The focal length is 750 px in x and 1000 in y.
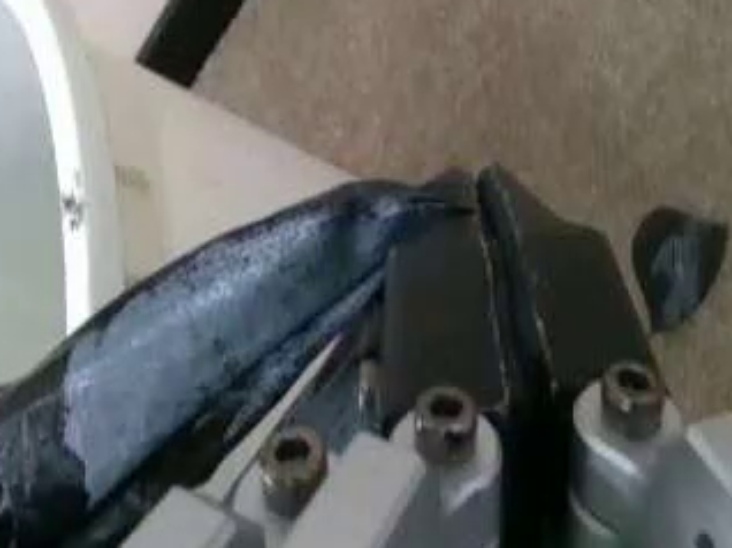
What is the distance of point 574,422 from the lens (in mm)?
90

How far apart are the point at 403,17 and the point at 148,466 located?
1.283 feet

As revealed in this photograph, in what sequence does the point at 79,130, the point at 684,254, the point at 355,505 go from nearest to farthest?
the point at 355,505
the point at 79,130
the point at 684,254

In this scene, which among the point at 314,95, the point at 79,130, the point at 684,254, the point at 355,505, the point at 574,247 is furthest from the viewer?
the point at 314,95

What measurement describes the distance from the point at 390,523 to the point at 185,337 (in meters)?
0.056

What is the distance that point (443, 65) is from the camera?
453 mm

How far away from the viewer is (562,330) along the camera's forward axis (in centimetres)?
10.2

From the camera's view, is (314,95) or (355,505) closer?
(355,505)

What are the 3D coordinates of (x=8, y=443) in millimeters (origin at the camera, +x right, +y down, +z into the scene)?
(-57, 20, 124)

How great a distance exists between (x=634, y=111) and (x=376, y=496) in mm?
323

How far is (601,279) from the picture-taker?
0.111m

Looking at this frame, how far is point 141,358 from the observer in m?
0.120

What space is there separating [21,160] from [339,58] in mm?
243

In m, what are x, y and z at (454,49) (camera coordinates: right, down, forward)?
(0.054, -0.102, 0.448)

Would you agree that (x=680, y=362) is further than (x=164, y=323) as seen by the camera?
Yes

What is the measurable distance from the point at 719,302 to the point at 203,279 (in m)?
0.273

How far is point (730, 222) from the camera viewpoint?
324 millimetres

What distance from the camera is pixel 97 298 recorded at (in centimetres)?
15.5

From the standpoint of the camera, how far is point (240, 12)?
0.599 metres

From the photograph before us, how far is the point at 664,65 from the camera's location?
351mm

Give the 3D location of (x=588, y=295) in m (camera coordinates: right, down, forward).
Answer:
(0.032, 0.002, 0.108)

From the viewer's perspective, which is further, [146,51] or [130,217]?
[146,51]
